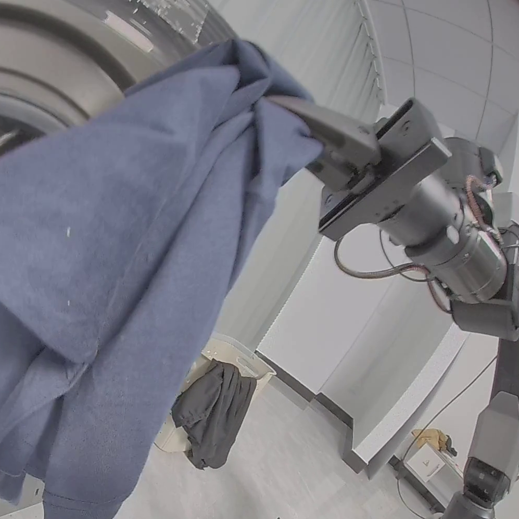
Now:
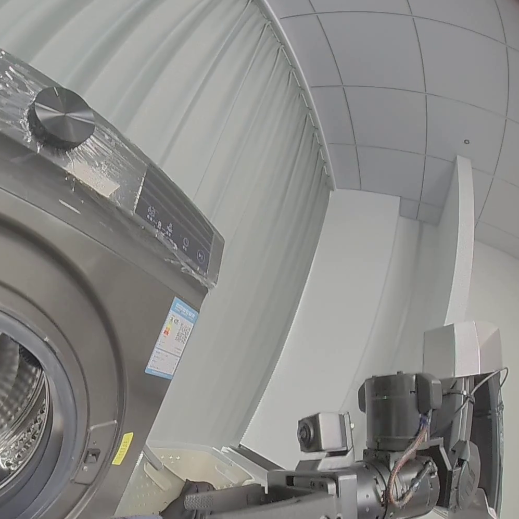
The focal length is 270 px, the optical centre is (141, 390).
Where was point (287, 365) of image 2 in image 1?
[314, 274]
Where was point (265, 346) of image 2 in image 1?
[294, 251]
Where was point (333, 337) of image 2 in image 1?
[365, 253]
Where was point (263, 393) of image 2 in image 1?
[285, 301]
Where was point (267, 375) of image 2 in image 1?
[292, 282]
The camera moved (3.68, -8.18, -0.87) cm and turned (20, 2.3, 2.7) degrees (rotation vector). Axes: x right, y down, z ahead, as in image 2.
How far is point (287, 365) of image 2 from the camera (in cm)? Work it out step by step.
In image 1: (314, 274)
Lens distortion: too large to triangulate
Depth ~ 225.4 cm
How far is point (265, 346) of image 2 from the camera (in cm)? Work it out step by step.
In image 1: (294, 251)
Lens distortion: too large to triangulate
Depth ~ 200.4 cm
